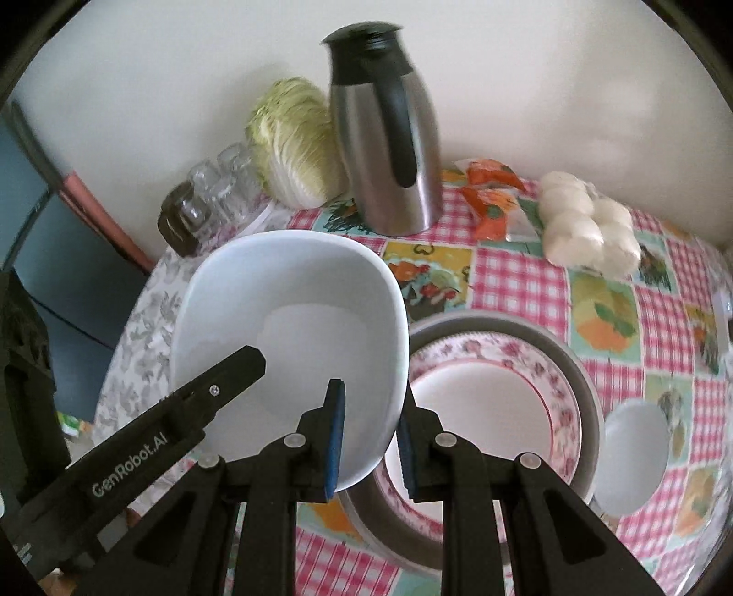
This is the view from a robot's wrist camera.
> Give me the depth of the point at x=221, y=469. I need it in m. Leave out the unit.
0.062
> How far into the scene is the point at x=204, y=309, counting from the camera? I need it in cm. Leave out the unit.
12.9
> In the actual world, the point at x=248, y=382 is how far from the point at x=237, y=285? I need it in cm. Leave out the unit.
5.1
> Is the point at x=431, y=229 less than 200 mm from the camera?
no
